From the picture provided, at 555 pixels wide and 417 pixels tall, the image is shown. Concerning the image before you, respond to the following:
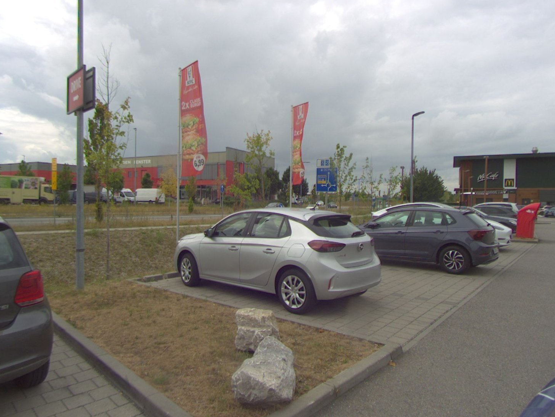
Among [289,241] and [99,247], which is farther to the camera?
[99,247]

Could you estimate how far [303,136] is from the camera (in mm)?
19071

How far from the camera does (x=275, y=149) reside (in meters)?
16.9

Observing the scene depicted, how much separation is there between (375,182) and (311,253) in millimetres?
24370

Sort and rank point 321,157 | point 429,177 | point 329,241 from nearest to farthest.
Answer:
point 329,241, point 321,157, point 429,177

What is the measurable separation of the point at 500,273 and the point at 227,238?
617 centimetres

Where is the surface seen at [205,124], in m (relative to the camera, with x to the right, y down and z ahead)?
(-2.69, -2.99, 13.84)

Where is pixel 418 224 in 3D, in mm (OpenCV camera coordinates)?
(3325, 364, 9381)

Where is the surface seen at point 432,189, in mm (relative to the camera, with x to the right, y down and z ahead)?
(21702, -2634, 55729)

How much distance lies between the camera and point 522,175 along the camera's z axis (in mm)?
65345

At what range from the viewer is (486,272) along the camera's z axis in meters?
8.78

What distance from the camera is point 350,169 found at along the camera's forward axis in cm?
2241

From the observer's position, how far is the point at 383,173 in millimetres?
28598

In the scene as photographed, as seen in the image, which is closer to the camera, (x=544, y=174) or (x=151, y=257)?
(x=151, y=257)

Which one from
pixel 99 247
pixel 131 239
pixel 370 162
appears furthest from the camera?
pixel 370 162

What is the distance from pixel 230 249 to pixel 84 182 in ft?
9.18

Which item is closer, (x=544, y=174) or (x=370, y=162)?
(x=370, y=162)

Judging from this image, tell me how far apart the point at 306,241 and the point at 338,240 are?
44cm

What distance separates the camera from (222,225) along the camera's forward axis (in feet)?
21.9

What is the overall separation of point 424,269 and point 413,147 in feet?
39.9

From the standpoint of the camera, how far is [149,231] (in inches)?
641

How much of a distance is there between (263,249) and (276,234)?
302 millimetres

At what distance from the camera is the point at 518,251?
42.0 ft
